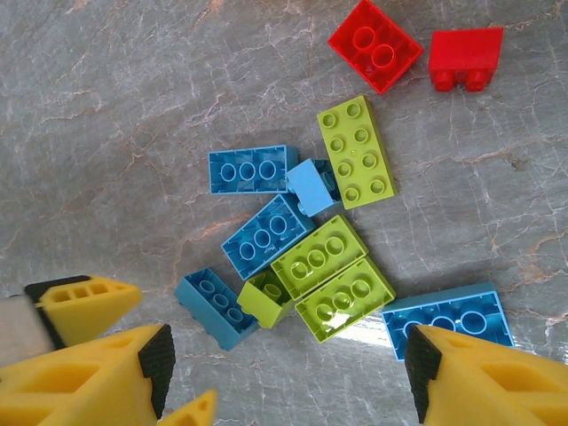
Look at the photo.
Question: Suppose the camera were aimed squarely at the lime brick at <353, 144>. Which way, left or right, should it pan to center the small blue lego at <201, 292>?
Answer: left

Question: To shift the view from the red two-by-two studded plastic brick at <367, 40> toward the small blue lego at <201, 292>, should the camera pan left or right?
Answer: left

Question: If you swept your eyes up from the bottom edge of the picture, which of the red two-by-two studded plastic brick at <367, 40> or the small blue lego at <201, 292> would you come to first?
Answer: the small blue lego

Question: If a gradient fades the image to black at its bottom edge, which of the small blue lego at <201, 292> or the lime brick at <353, 144> would be dimmed more?
Answer: the small blue lego

